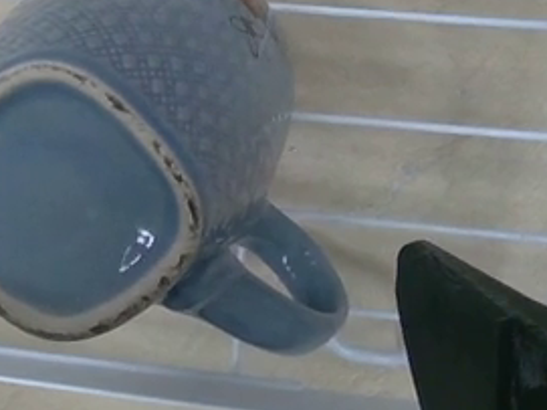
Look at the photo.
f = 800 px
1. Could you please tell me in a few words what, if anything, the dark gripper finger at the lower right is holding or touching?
Nothing that can be seen
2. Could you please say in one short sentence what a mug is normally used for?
A mug is normally used for drinking hot drinks such as tea or coffee.
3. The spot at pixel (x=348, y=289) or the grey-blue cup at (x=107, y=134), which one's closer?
the grey-blue cup at (x=107, y=134)
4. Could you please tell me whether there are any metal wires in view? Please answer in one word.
Yes
